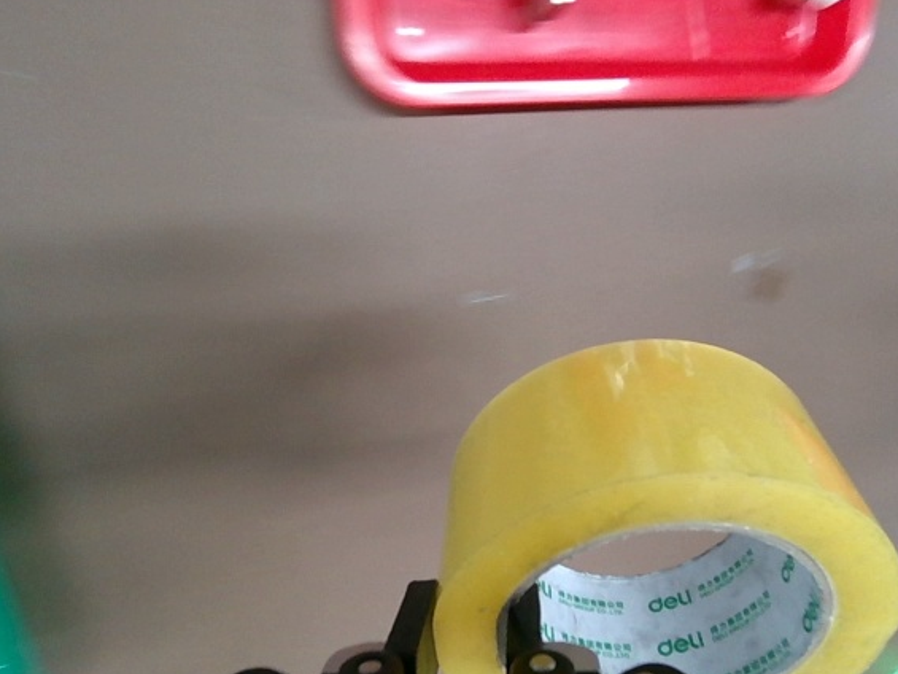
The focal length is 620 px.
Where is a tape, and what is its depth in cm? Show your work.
Position in the image: (625, 439)
Endpoints: (446, 528), (883, 533)
Span in the image = sqrt((883 - 446)^2 + (533 - 528)^2) = 437 px
Actual span: about 9.3 cm
Depth = focal length * actual span / span in the image = 620 * 9.3 / 437 = 13.2 cm
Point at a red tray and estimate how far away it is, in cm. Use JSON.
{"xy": [428, 51], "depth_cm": 34.9}
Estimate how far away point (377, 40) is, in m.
0.330
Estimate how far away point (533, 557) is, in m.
0.126
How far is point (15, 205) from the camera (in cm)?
32.1
